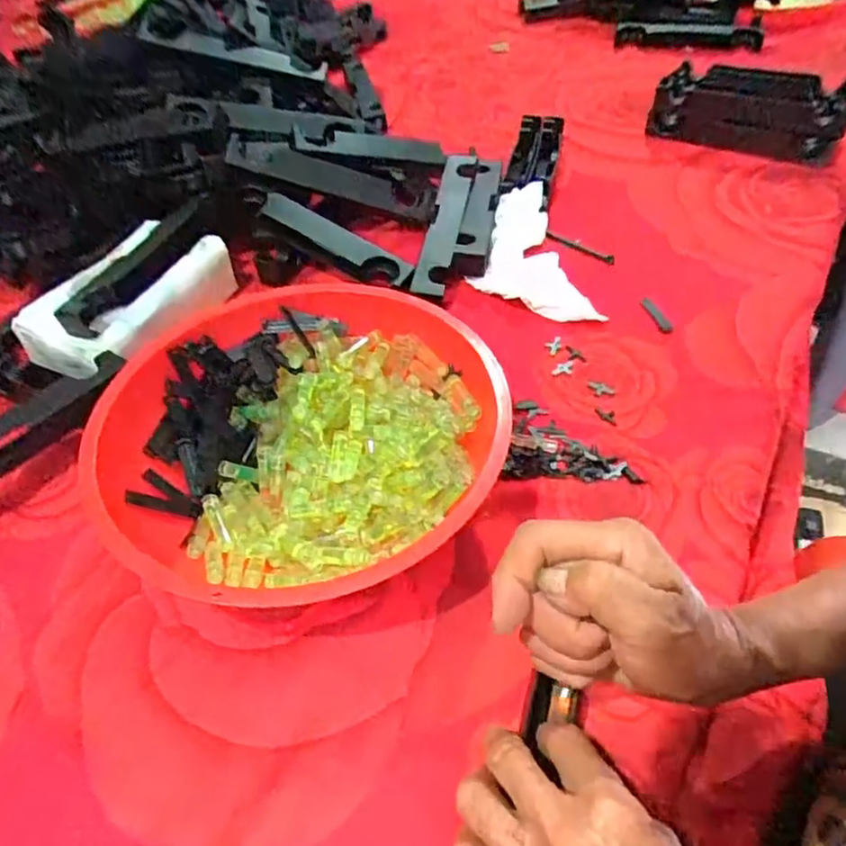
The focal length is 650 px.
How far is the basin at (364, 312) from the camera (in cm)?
41.4
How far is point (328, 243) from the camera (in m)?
0.578
